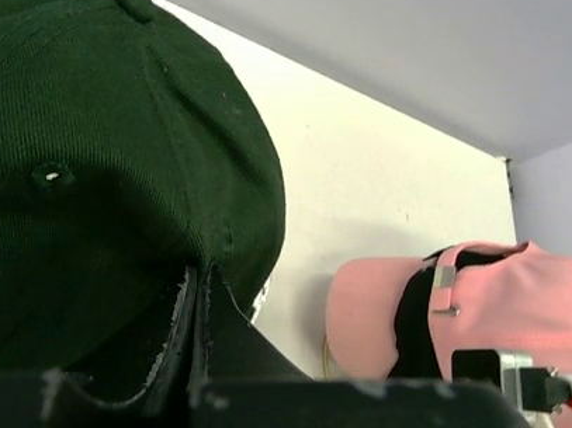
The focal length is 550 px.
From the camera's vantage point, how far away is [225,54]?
68.0cm

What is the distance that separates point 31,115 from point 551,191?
1001mm

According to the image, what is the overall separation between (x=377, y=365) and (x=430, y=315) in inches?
3.49

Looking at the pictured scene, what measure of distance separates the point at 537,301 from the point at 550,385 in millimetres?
153

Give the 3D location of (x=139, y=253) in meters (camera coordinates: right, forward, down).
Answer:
(-0.038, 0.141, 0.010)

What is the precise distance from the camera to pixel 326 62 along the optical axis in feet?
2.574

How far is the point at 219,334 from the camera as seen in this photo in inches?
3.67

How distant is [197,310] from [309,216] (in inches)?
22.86

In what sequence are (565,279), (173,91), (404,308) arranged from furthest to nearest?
(404,308) → (565,279) → (173,91)

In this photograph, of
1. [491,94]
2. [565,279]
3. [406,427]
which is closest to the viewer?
[406,427]

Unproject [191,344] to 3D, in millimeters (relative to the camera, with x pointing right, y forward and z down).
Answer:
(-16, 91, 22)

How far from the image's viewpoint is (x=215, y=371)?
7.7 centimetres

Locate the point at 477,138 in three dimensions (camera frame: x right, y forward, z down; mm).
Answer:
(320, 972, -128)

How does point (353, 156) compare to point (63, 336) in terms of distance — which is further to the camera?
point (353, 156)

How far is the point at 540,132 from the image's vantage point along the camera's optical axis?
95.5 centimetres

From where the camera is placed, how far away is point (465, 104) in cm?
88.1

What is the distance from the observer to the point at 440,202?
0.858m

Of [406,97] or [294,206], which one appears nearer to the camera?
[294,206]

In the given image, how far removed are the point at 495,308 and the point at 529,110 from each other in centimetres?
52.8

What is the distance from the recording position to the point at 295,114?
0.724 meters

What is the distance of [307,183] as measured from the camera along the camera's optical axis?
0.700 meters

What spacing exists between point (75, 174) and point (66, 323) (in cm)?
4.2

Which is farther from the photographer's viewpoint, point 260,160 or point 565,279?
point 565,279
